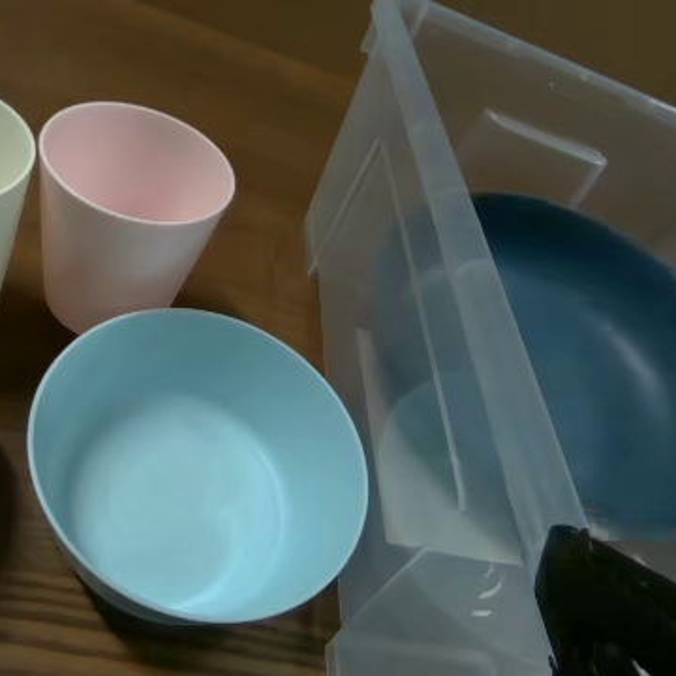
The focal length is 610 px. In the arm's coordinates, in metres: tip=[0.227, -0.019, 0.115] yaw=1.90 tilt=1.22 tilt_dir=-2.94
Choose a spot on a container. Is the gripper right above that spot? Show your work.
Container: at (479, 115)
Spot straight below the gripper: below the image
Gap right in the image ≈ 0.153 m
Gap up in the image ≈ 0.302 m
Image right, in the arm's axes = (cos(yaw), sin(yaw)) = (cos(1.90), sin(1.90)) = (-0.323, 0.946)
Image up, in the arm's axes = (-sin(yaw), cos(yaw)) = (-0.946, -0.323)
Move = gap right × image right + gap up × image up = 0.153 × (-0.323, 0.946) + 0.302 × (-0.946, -0.323) = (-0.335, 0.047) m
Goal = tip + move = (0.227, -0.019) + (-0.335, 0.047) = (-0.108, 0.028) m
Distance to move = √((-0.335)² + 0.047²) = 0.338 m
Lined up (within 0.02 m)? 0.338 ≥ 0.02, so no
